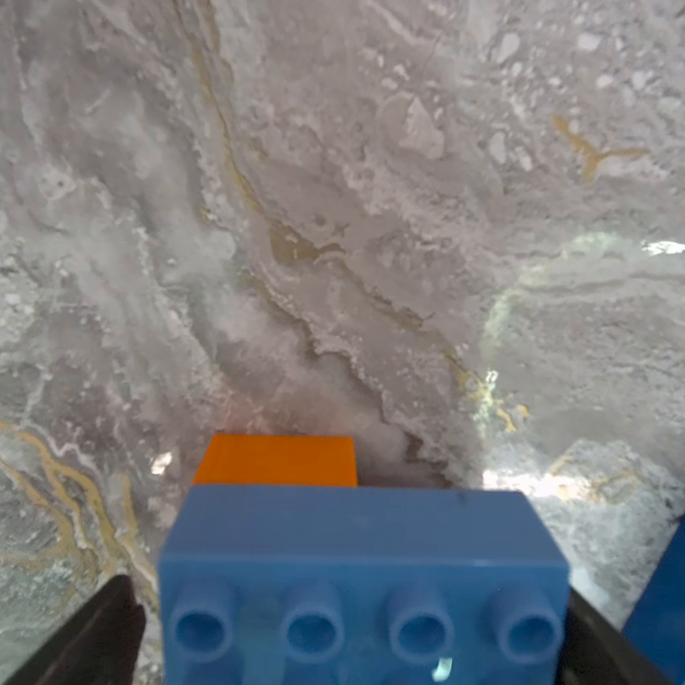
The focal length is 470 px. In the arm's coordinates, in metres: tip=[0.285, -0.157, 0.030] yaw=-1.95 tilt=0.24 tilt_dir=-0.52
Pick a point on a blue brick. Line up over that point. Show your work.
Blue brick: pixel (362, 569)
Spot straight below the gripper: (335, 593)
Gap right in the picture ≈ 0.004 m
Gap up in the picture ≈ 0.019 m
Picture right, in the arm's axes = (cos(yaw), sin(yaw)) = (cos(-1.95), sin(-1.95)) = (-0.370, -0.929)
Picture up, in the arm's axes = (-sin(yaw), cos(yaw)) = (0.929, -0.370)
Move = gap right × picture right + gap up × picture up = 0.004 × (-0.370, -0.929) + 0.019 × (0.929, -0.370) = (0.016, -0.011) m
New position = tip + move = (0.285, -0.157) + (0.016, -0.011) = (0.301, -0.168) m
Distance to move = √(0.016² + (-0.011)²) = 0.019 m
Already lined up (within 0.02 m)? 0.019 < 0.02, so yes
